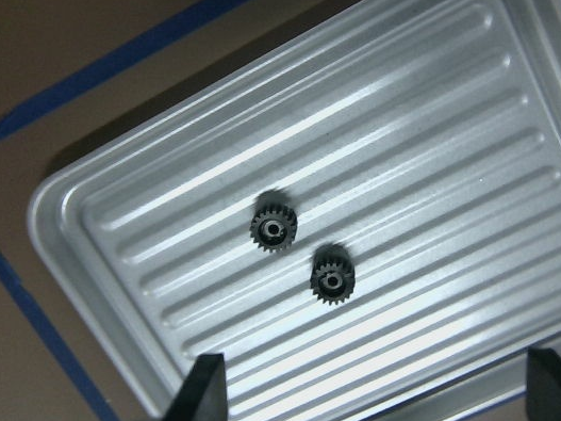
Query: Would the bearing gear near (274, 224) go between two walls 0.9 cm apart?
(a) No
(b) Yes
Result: (a) No
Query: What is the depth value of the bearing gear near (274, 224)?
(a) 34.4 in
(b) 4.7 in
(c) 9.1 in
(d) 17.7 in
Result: (c) 9.1 in
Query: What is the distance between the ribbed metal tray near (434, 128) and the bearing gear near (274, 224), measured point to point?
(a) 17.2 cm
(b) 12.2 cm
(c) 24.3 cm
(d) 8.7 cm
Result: (d) 8.7 cm
